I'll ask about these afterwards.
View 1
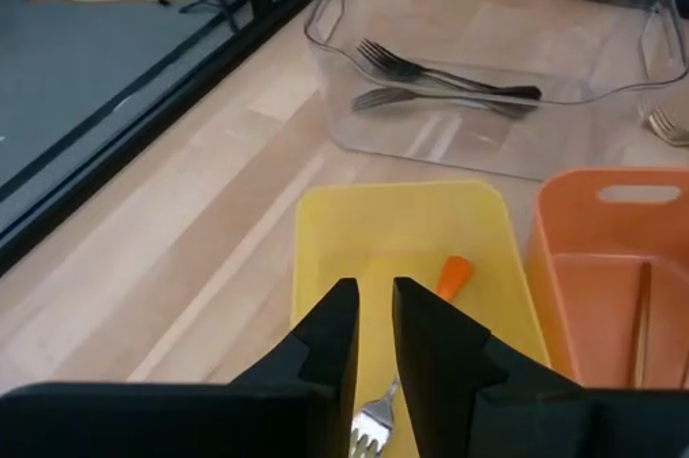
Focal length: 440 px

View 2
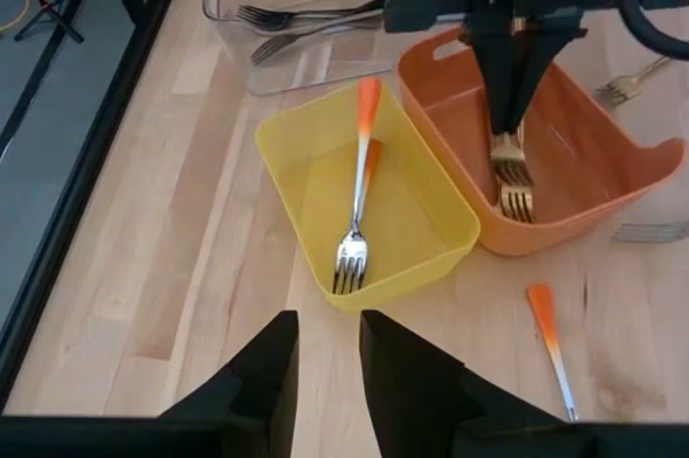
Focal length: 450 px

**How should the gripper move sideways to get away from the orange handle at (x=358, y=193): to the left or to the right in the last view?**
left

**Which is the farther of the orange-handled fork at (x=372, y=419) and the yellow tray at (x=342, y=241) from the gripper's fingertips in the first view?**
the yellow tray

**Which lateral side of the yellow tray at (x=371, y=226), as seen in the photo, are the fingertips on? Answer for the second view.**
left

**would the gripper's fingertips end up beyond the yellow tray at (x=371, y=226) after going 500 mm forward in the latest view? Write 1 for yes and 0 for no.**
1

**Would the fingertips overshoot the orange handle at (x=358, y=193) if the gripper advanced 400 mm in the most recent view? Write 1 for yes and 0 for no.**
1

